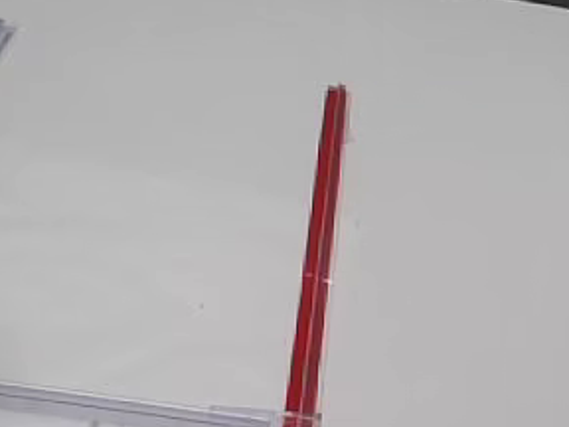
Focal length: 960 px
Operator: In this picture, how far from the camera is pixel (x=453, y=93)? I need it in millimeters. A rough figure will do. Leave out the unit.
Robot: 523
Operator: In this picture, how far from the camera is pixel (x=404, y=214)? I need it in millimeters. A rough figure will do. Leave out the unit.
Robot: 439
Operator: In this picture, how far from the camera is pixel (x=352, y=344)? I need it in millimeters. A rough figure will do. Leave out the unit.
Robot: 372
